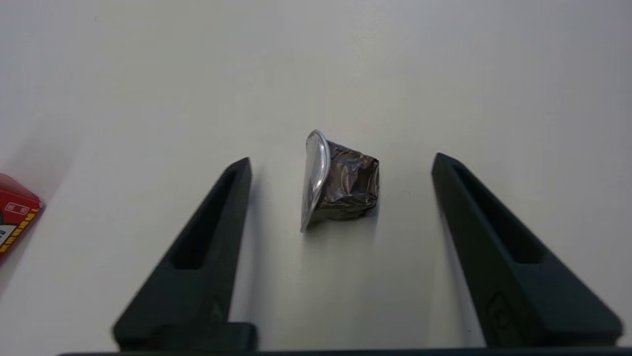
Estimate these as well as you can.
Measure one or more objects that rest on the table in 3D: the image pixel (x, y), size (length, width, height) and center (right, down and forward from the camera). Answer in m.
1. brown coffee capsule: [341, 182], [0.033, 0.025, 0.026], [0.009, 0.003, 0.116] m

